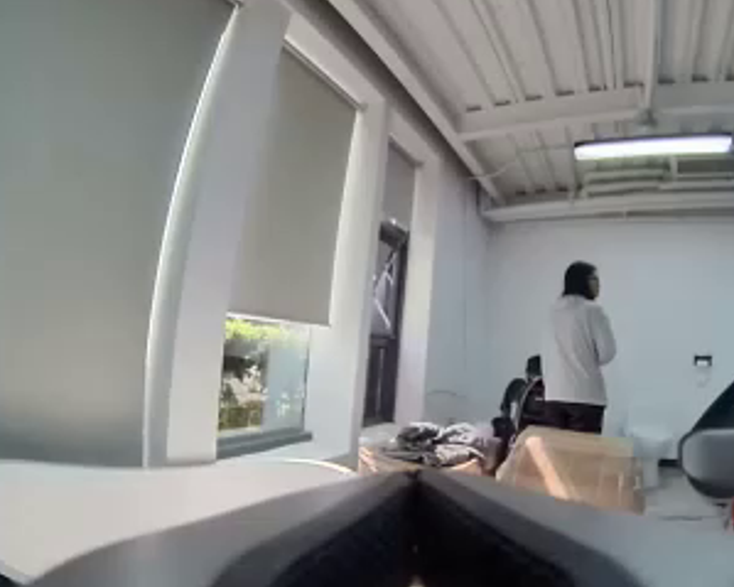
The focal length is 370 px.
[request] distance from camera to point (185, 111)? Answer in a sentence.
[reply] The range from the camera to point (185, 111) is 1.37 metres.
[request] In terms of depth, which comes first from the camera: point (563, 450) or point (639, 187)? Answer in a sentence.
[reply] Of the two, point (563, 450) and point (639, 187), the one nearest the camera is point (563, 450).
[request] Depth to point (570, 55), please. Answer in a sentence.
[reply] The estimated depth of point (570, 55) from the camera is 1.88 metres.
[request] Is it more than 5 metres from the camera to point (727, 340)? (Y/N)
[reply] N
[request] Quick check: how far is point (570, 55) from point (195, 283)? Answer in a sentence.
[reply] Taking depth into account, point (570, 55) and point (195, 283) are 2.46 metres apart.
[request] Guess how far point (195, 283) is from the lens. Answer in a sentence.
[reply] The camera sees point (195, 283) at a depth of 1.28 metres.
[request] Please estimate how far point (639, 187) lies from point (727, 340). Answer in a sentence.
[reply] A straight line from point (639, 187) to point (727, 340) would be 1.67 metres long.
